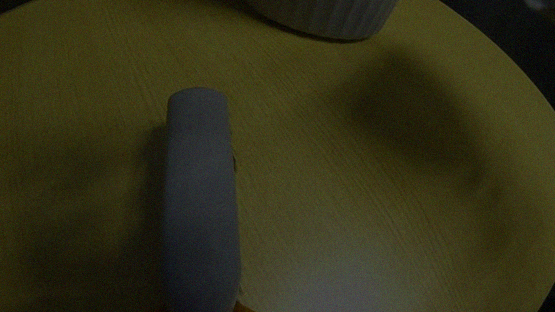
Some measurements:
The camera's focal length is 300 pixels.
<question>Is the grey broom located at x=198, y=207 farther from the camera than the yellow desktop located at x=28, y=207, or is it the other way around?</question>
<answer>the yellow desktop</answer>
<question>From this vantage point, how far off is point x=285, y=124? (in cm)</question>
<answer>21.1 centimeters</answer>
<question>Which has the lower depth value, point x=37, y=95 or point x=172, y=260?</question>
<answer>point x=172, y=260</answer>
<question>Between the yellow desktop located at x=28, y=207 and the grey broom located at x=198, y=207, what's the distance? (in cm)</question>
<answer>12.6 centimeters</answer>
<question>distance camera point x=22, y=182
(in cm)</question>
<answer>14.1 centimeters</answer>
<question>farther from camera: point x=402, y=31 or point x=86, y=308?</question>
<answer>point x=402, y=31</answer>
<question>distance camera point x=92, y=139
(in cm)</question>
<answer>17.0 centimeters</answer>
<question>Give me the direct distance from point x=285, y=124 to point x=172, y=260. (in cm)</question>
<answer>13.8 centimeters</answer>
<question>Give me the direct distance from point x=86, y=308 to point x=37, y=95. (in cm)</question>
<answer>19.3 centimeters</answer>
